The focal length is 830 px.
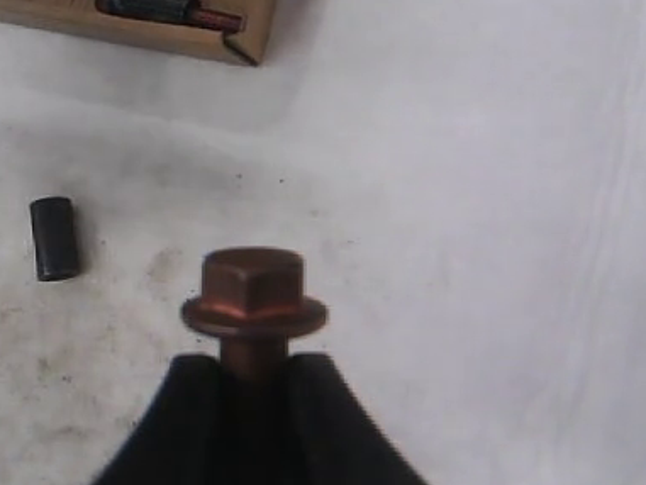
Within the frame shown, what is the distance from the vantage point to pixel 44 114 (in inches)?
14.59

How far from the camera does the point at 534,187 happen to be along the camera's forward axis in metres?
0.317

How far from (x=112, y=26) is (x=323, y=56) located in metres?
0.087

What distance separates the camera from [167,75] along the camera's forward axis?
35.8cm

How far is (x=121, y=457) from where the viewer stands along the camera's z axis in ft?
0.289

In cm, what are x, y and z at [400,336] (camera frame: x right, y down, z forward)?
(2.9, 3.5, 32.3)

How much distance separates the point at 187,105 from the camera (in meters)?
0.354

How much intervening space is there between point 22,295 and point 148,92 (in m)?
0.107

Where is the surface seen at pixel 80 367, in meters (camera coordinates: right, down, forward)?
(-0.104, 0.053, 0.354)

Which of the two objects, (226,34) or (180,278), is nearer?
(226,34)

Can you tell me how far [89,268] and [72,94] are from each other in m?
0.081

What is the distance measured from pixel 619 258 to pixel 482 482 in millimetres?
94

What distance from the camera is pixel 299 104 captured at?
0.342 metres

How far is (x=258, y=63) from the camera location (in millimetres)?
343

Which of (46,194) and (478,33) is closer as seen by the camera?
(478,33)

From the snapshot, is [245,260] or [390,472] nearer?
[390,472]

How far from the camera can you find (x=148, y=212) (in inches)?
13.90

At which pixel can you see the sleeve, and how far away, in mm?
[53, 239], 345 mm
